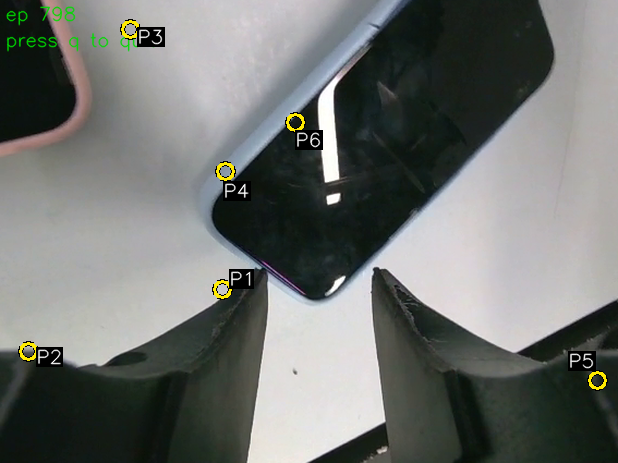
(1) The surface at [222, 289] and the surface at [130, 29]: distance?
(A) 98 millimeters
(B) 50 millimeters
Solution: A
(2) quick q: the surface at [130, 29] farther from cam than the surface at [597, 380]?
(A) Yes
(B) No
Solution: A
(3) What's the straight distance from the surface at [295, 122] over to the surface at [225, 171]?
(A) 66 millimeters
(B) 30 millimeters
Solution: B
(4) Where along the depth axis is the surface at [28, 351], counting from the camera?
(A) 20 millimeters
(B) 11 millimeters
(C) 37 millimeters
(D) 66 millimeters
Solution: C
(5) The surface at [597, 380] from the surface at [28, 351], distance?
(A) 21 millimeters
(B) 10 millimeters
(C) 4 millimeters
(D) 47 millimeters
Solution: D
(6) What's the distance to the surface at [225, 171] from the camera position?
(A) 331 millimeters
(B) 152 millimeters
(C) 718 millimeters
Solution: B
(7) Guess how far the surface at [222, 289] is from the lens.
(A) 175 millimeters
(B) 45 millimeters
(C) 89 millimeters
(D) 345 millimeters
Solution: A
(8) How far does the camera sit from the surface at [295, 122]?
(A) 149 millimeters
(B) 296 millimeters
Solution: A
